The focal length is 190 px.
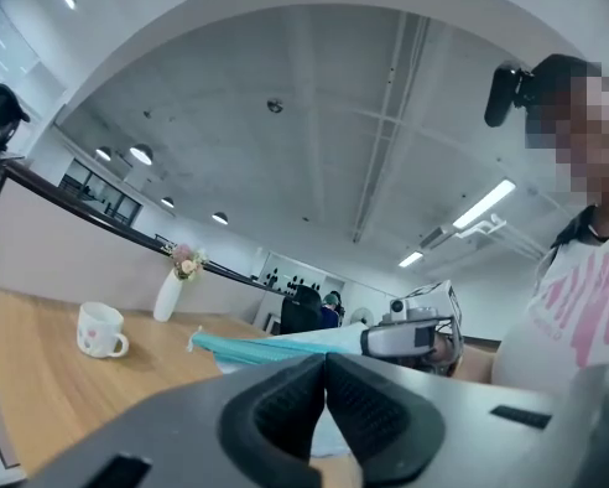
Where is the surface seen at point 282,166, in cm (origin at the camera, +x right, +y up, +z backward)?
(-45.2, 158.0, -371.4)

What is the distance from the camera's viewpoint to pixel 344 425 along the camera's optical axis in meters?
0.07

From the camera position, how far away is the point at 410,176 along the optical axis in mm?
2684

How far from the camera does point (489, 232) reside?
6.212 ft

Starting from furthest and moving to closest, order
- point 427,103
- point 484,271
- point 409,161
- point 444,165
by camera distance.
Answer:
1. point 484,271
2. point 409,161
3. point 444,165
4. point 427,103

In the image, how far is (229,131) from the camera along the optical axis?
10.683ft

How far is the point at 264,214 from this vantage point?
5.62 metres

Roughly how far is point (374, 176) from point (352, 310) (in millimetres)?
3451

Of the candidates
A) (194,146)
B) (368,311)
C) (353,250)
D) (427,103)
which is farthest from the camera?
(353,250)

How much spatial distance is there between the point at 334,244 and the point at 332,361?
5.28 meters

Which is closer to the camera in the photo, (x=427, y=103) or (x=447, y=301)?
(x=447, y=301)

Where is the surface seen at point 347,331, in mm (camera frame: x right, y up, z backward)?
(35, -73, -143)

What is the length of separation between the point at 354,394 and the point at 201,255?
71.5 centimetres

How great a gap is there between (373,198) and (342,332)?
364.2 cm

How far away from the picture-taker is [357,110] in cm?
212.5

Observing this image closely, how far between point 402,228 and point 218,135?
444.9 cm

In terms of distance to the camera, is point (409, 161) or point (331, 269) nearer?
point (409, 161)

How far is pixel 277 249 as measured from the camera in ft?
17.16

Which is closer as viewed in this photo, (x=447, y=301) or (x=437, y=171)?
(x=447, y=301)

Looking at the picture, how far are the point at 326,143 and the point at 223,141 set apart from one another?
2169 mm

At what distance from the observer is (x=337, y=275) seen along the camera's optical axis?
5040mm

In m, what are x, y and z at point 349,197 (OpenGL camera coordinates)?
(0.952, 1.007, -3.889)

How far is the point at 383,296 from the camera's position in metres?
4.81
